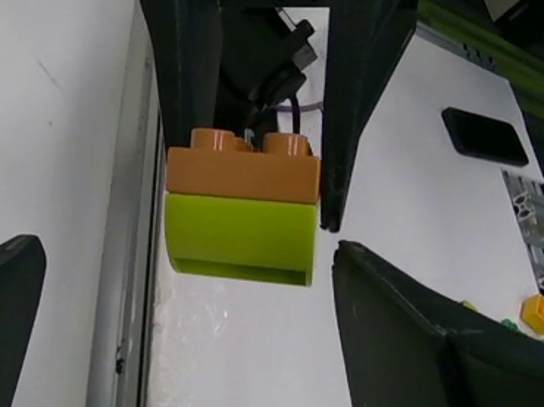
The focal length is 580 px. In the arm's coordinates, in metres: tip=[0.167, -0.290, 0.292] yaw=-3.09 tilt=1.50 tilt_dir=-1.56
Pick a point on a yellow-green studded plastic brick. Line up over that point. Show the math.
Yellow-green studded plastic brick: at (238, 238)
Going straight down, the gripper lands at: (180, 253)
Error right in the image: about 0.000 m
Error up in the image: about -0.011 m (measured in the arm's xy plane; from this camera angle, the point appears above the landing spot)
Image right, in the arm's axes = (cos(yaw), sin(yaw)) = (cos(-3.09), sin(-3.09)) = (-0.999, -0.052)
Image up, in the arm's axes = (-sin(yaw), cos(yaw)) = (0.052, -0.999)
Move = error right * image right + error up * image up = 0.000 * (-0.999, -0.052) + (-0.011) * (0.052, -0.999) = (-0.001, 0.011) m
New position = tip + move = (0.167, -0.290) + (-0.001, 0.011) = (0.166, -0.279) m
Length of the move = sqrt((-0.001)^2 + 0.011^2) = 0.011 m
Lined up to begin with (within 0.02 m)? 0.011 < 0.02, so yes
